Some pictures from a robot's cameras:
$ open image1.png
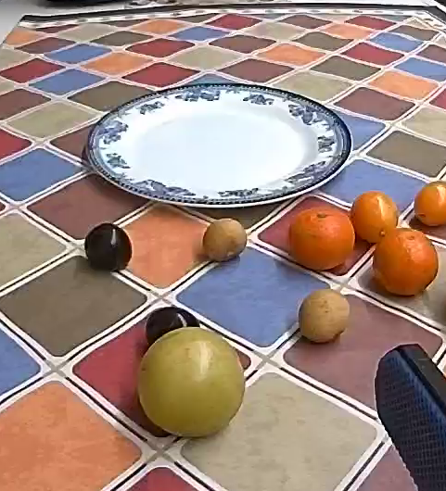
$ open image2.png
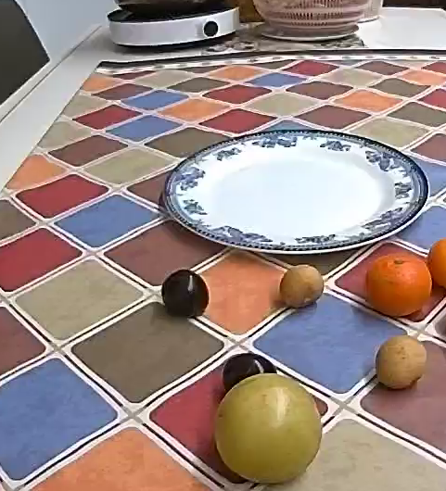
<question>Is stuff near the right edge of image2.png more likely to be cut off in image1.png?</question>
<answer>no</answer>
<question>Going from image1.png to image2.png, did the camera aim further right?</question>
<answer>no</answer>
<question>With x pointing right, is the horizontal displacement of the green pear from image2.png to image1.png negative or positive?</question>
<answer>negative</answer>
